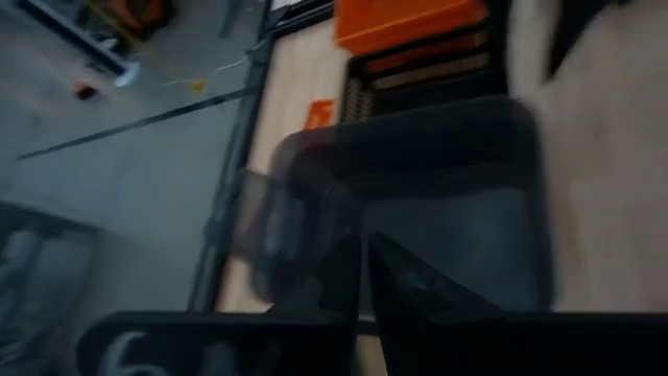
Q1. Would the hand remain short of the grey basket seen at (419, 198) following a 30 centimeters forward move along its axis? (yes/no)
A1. no

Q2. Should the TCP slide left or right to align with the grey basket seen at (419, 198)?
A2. right

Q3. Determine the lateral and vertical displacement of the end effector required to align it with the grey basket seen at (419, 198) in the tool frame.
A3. right 7.0 centimeters, down 6.5 centimeters

